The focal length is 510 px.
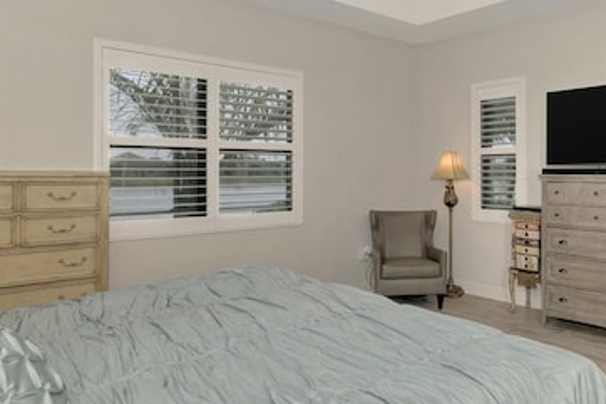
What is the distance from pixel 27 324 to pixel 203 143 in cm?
237

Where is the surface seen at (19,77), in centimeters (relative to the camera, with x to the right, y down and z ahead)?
(-184, -84, 371)

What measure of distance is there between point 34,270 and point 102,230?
17.0 inches

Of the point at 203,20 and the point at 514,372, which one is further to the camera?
the point at 203,20

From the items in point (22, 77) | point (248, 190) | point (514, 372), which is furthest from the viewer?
point (248, 190)

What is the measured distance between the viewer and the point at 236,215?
4618 millimetres

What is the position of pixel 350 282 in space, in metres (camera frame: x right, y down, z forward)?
(0.52, 0.82, 5.28)

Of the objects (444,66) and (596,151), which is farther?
(444,66)

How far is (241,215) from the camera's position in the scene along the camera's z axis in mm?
4643

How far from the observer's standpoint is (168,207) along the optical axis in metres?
4.31

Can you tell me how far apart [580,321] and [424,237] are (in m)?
1.69

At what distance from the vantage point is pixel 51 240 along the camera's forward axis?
3.47 metres

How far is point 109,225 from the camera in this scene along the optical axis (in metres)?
3.95

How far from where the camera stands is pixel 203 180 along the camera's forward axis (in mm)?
4452

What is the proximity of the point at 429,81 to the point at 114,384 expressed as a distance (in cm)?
479

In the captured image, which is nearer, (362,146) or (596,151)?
(596,151)

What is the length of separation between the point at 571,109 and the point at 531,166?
0.68m

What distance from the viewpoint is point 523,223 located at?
176 inches

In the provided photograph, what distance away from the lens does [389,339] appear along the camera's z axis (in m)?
1.98

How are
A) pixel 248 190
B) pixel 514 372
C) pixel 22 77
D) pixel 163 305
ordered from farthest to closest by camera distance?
pixel 248 190, pixel 22 77, pixel 163 305, pixel 514 372

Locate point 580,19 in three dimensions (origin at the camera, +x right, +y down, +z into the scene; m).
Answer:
(2.48, -1.64, 4.14)

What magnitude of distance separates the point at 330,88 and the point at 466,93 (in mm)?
1465

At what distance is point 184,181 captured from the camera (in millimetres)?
4381
